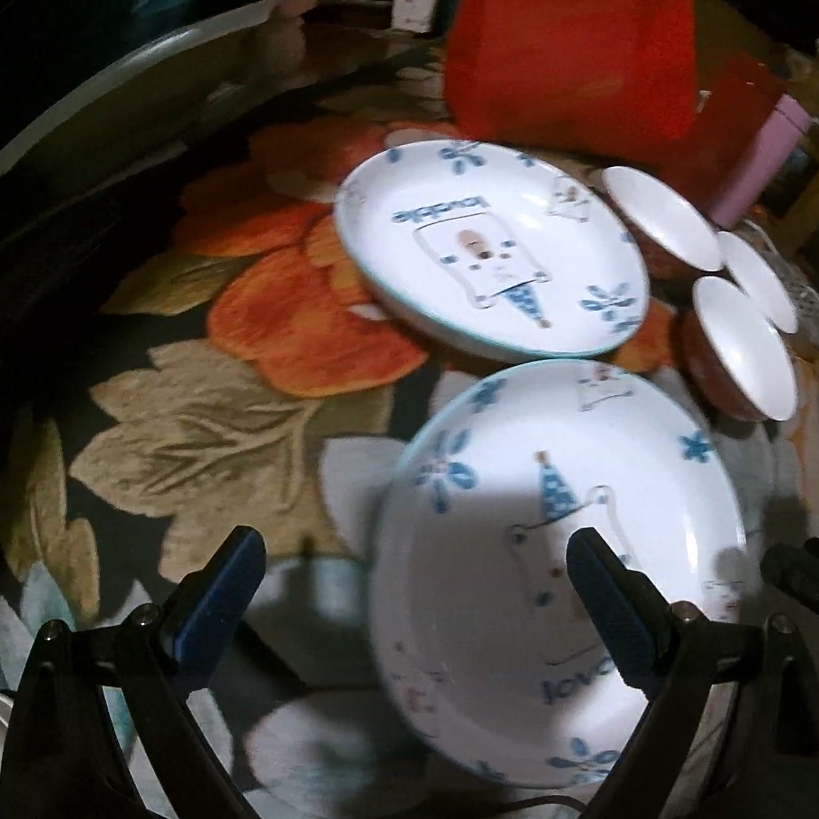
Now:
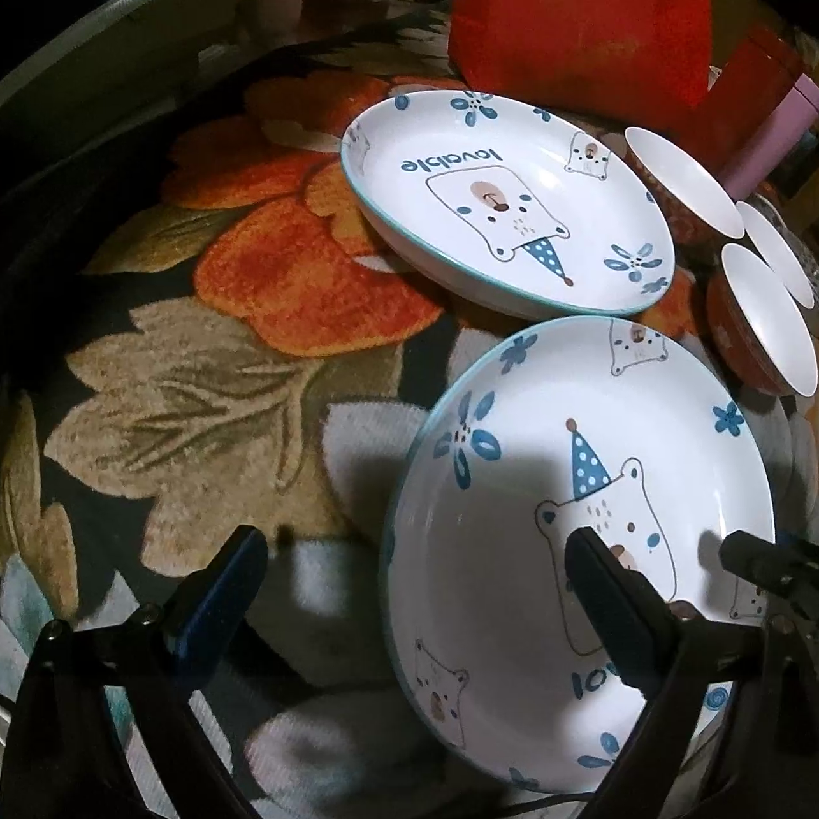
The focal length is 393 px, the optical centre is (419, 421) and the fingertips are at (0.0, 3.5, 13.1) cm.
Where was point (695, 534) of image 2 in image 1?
[663, 554]
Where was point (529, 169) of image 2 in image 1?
[514, 214]
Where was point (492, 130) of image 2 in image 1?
[480, 178]
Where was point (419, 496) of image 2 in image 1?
[400, 520]
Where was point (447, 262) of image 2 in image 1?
[428, 315]
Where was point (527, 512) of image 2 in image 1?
[498, 534]
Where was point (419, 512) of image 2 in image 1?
[400, 534]
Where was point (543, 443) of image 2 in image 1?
[515, 474]
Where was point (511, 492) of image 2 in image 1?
[484, 517]
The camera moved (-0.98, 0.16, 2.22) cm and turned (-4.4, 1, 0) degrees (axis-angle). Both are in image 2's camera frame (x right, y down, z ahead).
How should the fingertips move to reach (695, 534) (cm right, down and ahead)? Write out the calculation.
Same point in image 1: (663, 554)
Lens distortion: too large to triangulate
Depth by eye ≈ 15.2 cm
Right of the camera ≈ 13.6 cm
Down from the camera ≈ 5.5 cm
From the fingertips = (right, down, depth) - fingertips = (13.6, 5.5, 15.2) - (0.0, 3.5, 13.1) = (13.6, 2.0, 2.1) cm
Is that point where the fingertips would close? no
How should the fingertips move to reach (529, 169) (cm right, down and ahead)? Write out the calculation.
Same point in image 1: (514, 214)
Lens distortion: too large to triangulate
Depth by eye ≈ 21.4 cm
Right of the camera ≈ 7.3 cm
Down from the camera ≈ -16.8 cm
From the fingertips = (right, down, depth) - fingertips = (7.3, -16.8, 21.4) - (0.0, 3.5, 13.1) = (7.3, -20.3, 8.3) cm
Is that point where the fingertips would close? no
